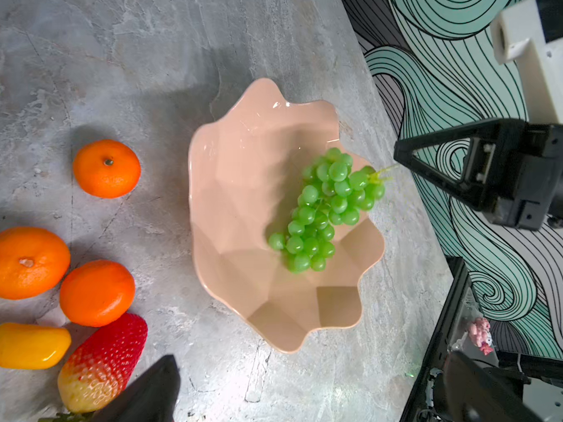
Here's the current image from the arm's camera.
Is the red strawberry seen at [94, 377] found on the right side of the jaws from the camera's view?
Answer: No.
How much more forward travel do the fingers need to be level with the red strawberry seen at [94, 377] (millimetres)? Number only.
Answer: 53
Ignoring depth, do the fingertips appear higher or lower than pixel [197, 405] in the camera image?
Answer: Higher.
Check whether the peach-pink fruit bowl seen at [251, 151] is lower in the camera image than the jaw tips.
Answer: No.
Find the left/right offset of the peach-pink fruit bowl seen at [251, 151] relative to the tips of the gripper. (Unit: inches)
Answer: 2.6 left
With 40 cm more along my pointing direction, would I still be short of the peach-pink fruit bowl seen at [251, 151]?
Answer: No.
